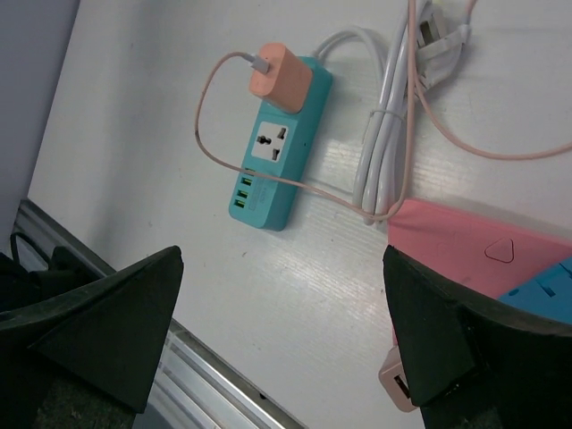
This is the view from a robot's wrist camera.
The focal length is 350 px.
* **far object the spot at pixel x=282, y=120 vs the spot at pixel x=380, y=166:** The spot at pixel x=282, y=120.
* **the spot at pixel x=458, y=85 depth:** 26 centimeters.
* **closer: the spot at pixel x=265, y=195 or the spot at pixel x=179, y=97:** The spot at pixel x=265, y=195.
